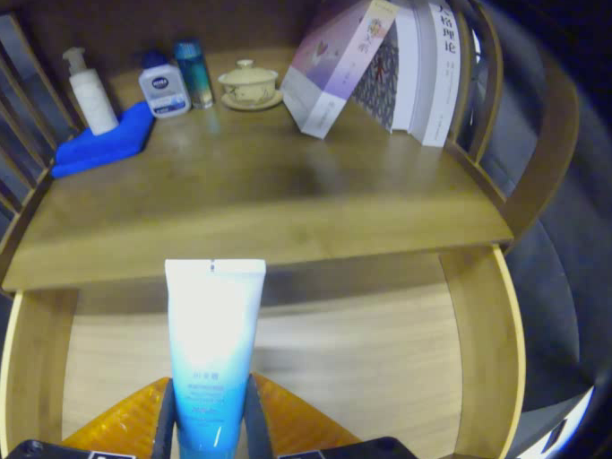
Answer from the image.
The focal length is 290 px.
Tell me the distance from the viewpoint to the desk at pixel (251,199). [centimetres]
25cm

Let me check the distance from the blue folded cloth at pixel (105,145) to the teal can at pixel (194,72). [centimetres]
18cm

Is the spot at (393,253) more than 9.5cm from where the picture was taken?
yep

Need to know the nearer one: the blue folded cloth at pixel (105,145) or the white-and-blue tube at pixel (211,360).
the white-and-blue tube

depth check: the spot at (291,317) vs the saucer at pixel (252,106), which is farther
the saucer at pixel (252,106)

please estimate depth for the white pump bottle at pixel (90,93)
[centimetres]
28cm

